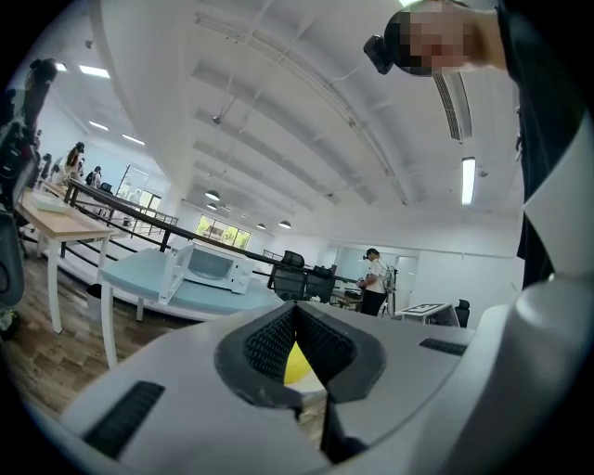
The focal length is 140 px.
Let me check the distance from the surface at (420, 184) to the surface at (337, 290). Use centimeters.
319.7 centimeters

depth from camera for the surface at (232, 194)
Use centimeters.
606.9 centimeters

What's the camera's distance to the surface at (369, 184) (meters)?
3.544 meters

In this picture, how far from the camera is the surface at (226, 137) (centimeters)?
338.5 centimeters

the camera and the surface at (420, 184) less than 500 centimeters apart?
yep

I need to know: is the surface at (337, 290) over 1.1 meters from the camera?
yep

